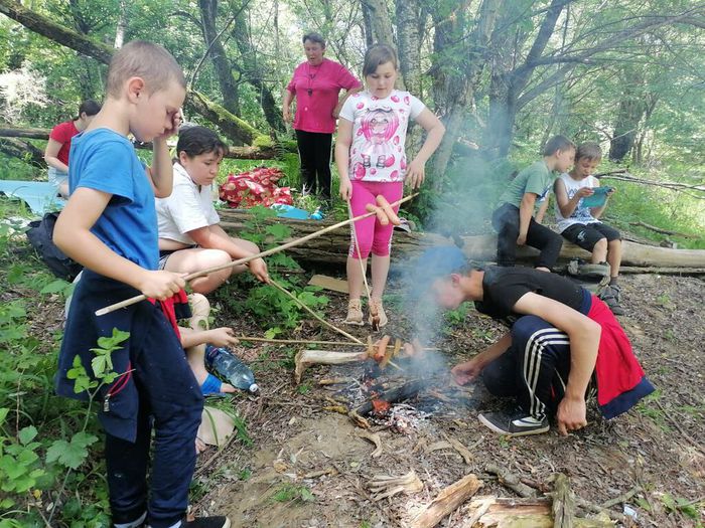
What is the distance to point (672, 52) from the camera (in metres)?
5.41

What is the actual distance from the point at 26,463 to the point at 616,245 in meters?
5.53

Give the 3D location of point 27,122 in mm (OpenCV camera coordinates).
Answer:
(-9581, -4189, 12711)

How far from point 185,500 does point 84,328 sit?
2.81 feet

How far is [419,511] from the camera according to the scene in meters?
1.99

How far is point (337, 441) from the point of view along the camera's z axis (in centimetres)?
245

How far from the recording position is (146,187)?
1639 millimetres

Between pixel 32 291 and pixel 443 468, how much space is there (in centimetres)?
342

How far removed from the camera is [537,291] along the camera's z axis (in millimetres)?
2570

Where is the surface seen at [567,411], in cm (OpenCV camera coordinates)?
(122, 84, 244)

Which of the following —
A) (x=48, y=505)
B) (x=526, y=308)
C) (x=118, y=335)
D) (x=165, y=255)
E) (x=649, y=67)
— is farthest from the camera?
(x=649, y=67)

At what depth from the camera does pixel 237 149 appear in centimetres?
834

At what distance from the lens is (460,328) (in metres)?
3.94

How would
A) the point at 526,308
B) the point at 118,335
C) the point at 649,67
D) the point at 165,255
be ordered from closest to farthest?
1. the point at 118,335
2. the point at 526,308
3. the point at 165,255
4. the point at 649,67

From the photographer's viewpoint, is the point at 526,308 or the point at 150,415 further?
the point at 526,308

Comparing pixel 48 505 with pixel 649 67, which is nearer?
pixel 48 505

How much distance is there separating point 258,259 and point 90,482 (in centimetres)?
140

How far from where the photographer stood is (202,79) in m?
13.1

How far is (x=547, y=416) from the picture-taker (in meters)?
2.70

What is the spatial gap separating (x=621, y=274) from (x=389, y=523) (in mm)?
5074

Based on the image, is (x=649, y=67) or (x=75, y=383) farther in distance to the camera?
(x=649, y=67)

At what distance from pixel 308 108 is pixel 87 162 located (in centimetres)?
458

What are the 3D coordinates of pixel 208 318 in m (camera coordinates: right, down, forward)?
(-0.91, 0.34, 2.73)
